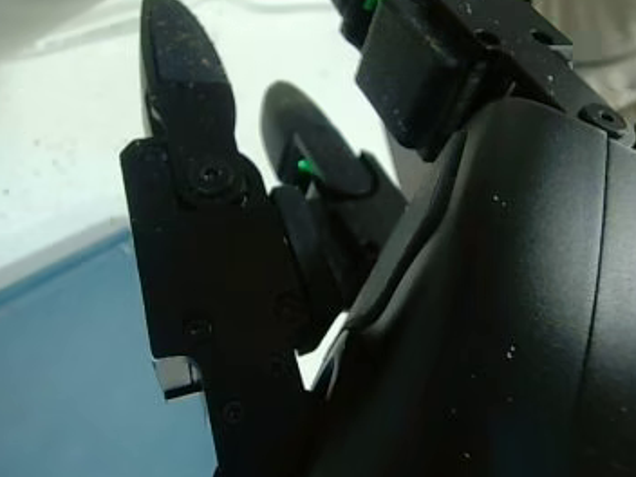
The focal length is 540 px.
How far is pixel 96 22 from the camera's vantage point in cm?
26.8

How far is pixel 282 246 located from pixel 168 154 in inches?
0.95

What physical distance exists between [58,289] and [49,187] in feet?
0.151

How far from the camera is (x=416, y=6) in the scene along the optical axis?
0.316ft

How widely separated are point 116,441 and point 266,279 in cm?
21.4

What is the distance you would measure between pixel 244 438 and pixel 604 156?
61 mm

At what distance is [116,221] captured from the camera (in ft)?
0.888

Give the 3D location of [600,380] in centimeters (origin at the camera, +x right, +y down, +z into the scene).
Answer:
(3.1, 1.5, 5.9)

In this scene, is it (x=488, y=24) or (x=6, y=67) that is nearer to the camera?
(x=488, y=24)

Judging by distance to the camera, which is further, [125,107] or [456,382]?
[125,107]

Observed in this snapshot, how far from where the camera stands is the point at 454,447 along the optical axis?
0.182 feet

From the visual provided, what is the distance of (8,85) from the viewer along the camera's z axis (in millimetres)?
228

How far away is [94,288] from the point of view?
0.830 ft

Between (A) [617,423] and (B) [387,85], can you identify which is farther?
(B) [387,85]

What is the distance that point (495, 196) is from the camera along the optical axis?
67mm

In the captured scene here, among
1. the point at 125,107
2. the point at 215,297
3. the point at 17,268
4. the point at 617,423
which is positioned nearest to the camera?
the point at 617,423

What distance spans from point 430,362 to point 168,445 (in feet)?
0.836

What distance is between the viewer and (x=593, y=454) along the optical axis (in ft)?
0.182

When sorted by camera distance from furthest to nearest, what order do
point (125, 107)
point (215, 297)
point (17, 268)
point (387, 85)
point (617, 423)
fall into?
point (125, 107) → point (17, 268) → point (387, 85) → point (215, 297) → point (617, 423)

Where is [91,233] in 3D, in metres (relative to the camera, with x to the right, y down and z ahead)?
(-0.107, -0.002, 0.258)

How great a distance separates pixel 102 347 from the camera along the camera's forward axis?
0.253m

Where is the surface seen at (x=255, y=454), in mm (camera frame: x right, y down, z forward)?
(-8, 28, 70)
